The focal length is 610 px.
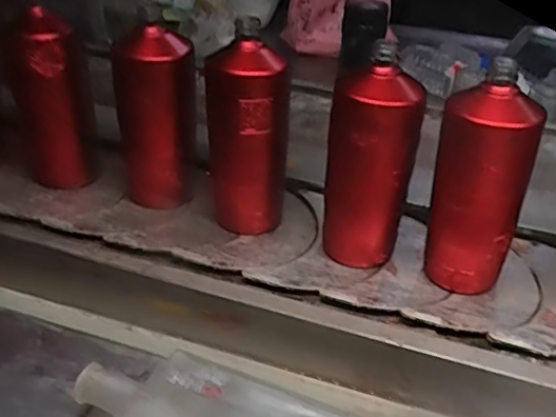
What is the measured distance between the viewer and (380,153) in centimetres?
56.7

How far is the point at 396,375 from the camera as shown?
0.549 metres

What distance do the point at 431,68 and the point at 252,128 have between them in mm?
691

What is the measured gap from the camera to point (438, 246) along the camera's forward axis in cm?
59.7

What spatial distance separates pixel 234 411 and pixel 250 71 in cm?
34.3

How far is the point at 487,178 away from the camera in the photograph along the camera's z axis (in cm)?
53.6

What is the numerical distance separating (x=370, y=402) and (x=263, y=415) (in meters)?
0.147

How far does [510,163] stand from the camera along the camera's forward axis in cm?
53.3

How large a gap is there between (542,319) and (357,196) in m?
0.211

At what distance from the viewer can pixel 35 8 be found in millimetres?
772

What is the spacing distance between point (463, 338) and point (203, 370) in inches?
9.33

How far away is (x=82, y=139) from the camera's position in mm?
841

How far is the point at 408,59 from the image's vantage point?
120.0 centimetres

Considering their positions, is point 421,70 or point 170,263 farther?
point 421,70

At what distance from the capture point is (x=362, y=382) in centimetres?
56.6

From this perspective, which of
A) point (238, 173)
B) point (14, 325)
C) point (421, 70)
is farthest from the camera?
point (421, 70)

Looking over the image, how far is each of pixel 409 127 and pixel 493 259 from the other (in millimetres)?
152

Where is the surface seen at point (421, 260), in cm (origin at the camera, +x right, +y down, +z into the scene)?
(15.5, 5.6, 65.3)

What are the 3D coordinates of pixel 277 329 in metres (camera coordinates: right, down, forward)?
(0.000, 0.114, 0.573)

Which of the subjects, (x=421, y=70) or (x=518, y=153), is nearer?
(x=518, y=153)

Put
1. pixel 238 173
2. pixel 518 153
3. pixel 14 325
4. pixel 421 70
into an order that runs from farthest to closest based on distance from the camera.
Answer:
pixel 421 70 > pixel 238 173 > pixel 14 325 > pixel 518 153

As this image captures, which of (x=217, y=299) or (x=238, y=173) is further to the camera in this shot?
(x=238, y=173)

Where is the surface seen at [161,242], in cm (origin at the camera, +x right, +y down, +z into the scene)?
(-13.0, 3.8, 67.9)
